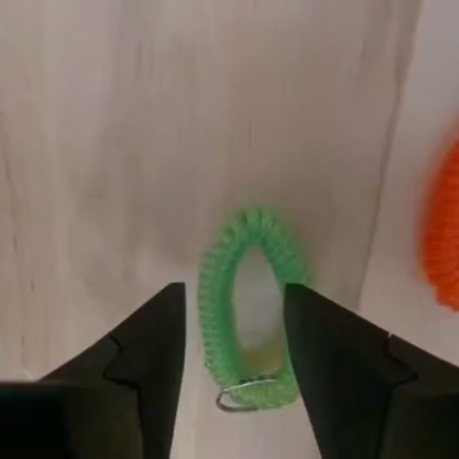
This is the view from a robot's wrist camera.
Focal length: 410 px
the green coil observed depth ... 0.12m.
wrist-cam fingertip alignment to the green coil ... 0.01m right, 0.02m up.
